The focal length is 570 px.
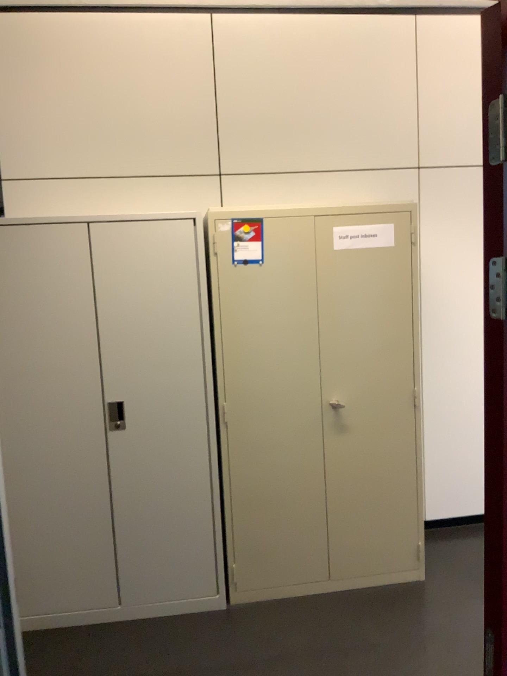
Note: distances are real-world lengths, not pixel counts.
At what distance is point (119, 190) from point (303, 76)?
3.85 feet

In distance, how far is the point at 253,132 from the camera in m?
3.06

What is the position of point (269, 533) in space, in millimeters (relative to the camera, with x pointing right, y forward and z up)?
(83, 2760, -989)

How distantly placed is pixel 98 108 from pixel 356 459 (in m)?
2.22

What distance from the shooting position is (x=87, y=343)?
2.54m

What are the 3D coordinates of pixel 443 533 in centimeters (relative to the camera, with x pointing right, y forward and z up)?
(115, 339, -122)

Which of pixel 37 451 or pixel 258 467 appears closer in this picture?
pixel 37 451

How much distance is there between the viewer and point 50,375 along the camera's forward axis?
8.30 ft

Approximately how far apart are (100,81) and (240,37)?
77 centimetres

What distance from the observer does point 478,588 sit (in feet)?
9.15

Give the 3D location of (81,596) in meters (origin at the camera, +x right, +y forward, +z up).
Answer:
(-0.79, 2.64, -1.24)

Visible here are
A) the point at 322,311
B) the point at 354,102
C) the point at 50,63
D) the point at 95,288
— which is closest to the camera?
the point at 95,288

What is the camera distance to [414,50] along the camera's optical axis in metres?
3.14

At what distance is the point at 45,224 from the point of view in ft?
8.12

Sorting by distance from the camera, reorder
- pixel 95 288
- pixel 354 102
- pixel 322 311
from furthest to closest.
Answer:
pixel 354 102 > pixel 322 311 > pixel 95 288

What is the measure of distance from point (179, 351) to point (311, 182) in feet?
4.12

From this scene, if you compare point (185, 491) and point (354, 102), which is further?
point (354, 102)

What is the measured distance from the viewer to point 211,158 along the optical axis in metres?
3.04

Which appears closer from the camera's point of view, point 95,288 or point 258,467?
point 95,288

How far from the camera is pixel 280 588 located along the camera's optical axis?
280 centimetres

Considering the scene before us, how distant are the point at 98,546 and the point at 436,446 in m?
1.94

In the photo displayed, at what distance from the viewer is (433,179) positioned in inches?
127

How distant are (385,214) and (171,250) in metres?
1.02
